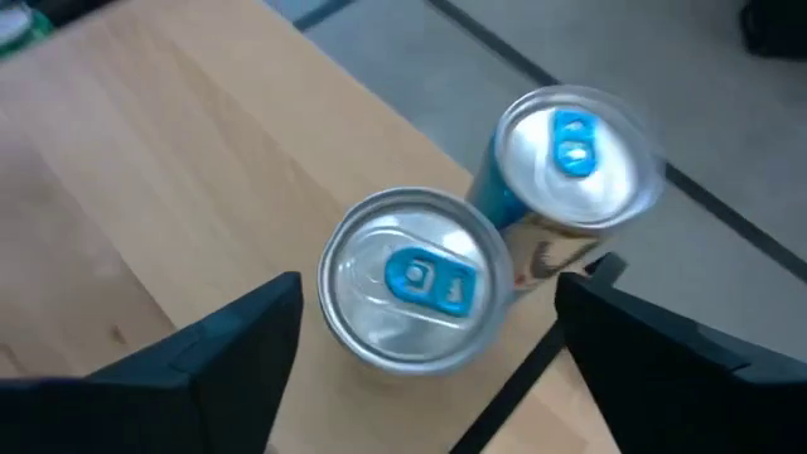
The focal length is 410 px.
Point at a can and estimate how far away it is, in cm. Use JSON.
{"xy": [570, 175], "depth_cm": 12.5}
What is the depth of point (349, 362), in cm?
23.1
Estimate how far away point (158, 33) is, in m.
0.31
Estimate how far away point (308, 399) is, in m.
0.22
